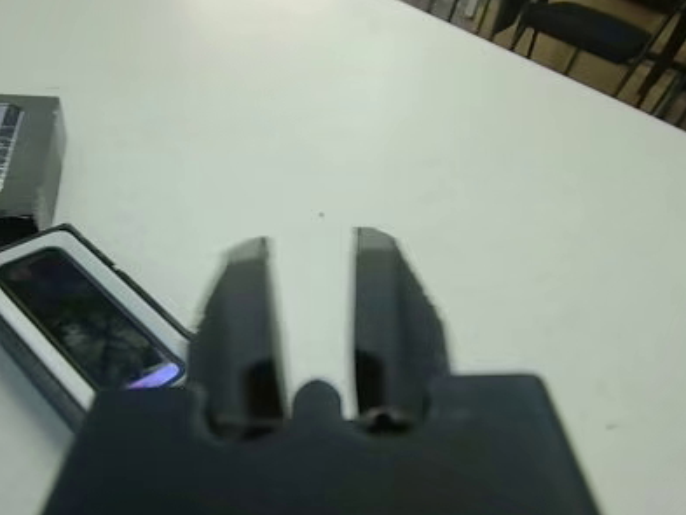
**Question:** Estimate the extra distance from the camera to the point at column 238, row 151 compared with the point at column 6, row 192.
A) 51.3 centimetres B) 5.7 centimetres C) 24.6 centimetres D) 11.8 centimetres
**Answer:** D)

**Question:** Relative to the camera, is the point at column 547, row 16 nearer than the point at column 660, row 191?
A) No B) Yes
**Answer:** A)

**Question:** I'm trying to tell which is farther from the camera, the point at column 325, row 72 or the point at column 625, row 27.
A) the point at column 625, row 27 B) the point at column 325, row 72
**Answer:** A)

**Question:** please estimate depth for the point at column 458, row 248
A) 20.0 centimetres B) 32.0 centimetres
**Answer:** B)

